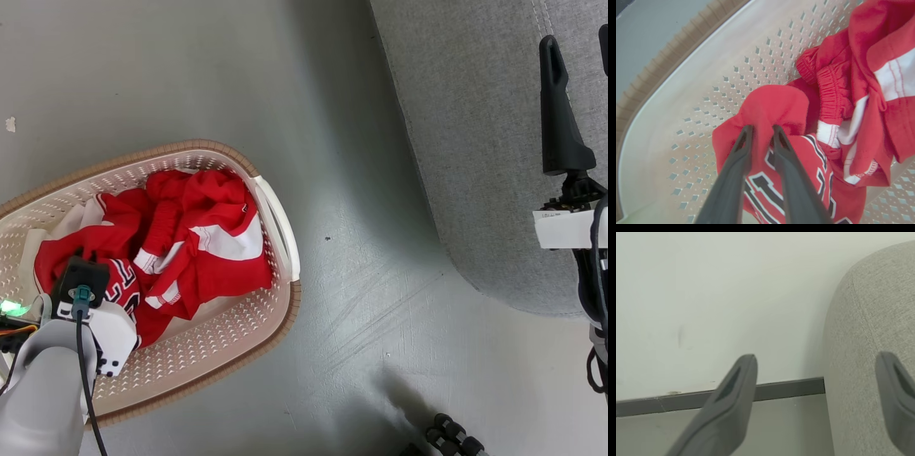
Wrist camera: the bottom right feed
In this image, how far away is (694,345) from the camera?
1.721 feet

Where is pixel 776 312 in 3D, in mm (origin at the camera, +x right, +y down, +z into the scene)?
(18, -48, 466)

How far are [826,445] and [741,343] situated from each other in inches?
8.95

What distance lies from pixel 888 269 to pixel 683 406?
496 mm

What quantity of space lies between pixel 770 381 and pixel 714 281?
22.7 centimetres

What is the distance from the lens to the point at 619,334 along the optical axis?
1.698 feet

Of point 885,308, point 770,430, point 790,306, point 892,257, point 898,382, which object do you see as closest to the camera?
point 898,382

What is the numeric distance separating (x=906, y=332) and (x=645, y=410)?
57.9 centimetres

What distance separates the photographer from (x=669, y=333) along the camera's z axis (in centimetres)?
50.9

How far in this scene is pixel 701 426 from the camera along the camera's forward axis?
0.261ft

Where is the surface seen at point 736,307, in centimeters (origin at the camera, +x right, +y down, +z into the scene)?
(-4.3, -5.5, 46.6)

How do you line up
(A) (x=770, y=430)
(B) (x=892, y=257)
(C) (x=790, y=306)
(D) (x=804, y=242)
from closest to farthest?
(B) (x=892, y=257)
(D) (x=804, y=242)
(C) (x=790, y=306)
(A) (x=770, y=430)

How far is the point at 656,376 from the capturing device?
581 mm

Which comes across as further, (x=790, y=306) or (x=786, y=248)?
(x=790, y=306)

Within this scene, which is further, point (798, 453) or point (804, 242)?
point (798, 453)

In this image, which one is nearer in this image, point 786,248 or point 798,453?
point 786,248

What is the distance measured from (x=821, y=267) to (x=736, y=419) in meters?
0.358

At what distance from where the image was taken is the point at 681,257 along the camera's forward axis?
0.420m

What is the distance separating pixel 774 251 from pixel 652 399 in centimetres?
39.8

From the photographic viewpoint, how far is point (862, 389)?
8.31 inches

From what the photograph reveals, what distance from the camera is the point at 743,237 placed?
39.2cm

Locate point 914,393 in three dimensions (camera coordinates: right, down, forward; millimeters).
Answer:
(42, 14, 81)

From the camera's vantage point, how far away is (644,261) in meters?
0.427
